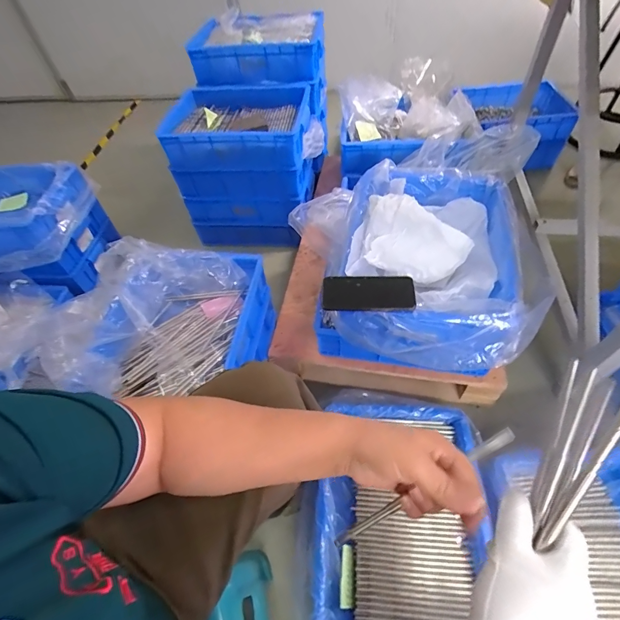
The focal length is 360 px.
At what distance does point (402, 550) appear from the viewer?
69.1cm

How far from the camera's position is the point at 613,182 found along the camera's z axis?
5.665 ft

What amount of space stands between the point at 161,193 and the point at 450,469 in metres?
1.341

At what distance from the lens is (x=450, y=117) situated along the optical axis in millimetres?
1021

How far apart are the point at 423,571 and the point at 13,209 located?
61.70 inches

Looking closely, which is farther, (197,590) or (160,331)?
(160,331)

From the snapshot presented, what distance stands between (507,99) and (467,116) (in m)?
0.612

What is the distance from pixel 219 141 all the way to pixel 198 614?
1.016 m

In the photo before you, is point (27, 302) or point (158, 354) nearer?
point (158, 354)

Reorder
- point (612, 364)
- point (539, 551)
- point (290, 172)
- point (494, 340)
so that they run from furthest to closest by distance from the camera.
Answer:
point (290, 172) > point (612, 364) > point (494, 340) > point (539, 551)

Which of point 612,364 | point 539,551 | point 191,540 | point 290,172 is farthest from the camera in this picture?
point 290,172

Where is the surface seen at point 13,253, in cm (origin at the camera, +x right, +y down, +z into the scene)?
(-87.2, -16.7, 106.4)

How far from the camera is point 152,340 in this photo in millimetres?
789

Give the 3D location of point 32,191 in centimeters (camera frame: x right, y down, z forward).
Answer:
(-98.3, -41.9, 127.8)

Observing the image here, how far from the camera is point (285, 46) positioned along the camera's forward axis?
3.410 ft

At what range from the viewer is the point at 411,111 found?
3.538 ft

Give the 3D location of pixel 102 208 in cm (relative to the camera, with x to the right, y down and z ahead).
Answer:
(-76.0, -37.1, 132.4)

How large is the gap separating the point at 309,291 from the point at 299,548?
61.0 centimetres

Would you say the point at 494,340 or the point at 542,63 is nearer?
the point at 494,340

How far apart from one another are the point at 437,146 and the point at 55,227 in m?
1.148

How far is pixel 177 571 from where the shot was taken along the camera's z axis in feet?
1.262

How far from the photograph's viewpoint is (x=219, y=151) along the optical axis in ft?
3.361

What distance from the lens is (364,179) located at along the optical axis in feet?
2.744
